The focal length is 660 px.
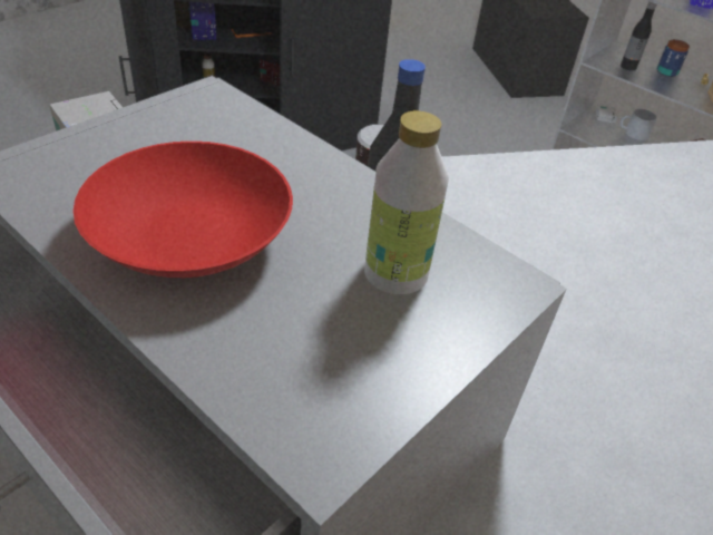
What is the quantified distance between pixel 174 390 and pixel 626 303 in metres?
0.680

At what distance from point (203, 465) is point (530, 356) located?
0.309m

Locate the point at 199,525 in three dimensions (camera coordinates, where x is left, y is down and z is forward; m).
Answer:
(0.121, 0.200, 0.514)

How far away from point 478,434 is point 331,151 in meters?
0.330

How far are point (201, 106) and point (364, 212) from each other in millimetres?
257

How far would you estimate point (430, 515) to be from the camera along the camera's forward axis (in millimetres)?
653

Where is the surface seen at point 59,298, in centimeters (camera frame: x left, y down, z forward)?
(30.0, 3.1, 67.5)

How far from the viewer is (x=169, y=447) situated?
561 mm

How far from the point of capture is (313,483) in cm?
42.8

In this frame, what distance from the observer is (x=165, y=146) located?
62.2 cm

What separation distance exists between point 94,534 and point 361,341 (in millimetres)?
225

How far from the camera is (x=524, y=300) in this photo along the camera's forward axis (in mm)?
568

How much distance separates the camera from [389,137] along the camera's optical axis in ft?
2.593

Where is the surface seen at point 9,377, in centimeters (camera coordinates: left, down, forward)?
(31.2, 9.9, 60.0)

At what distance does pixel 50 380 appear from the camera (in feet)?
1.972

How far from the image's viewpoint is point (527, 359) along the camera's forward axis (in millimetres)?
613

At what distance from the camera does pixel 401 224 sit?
20.08 inches
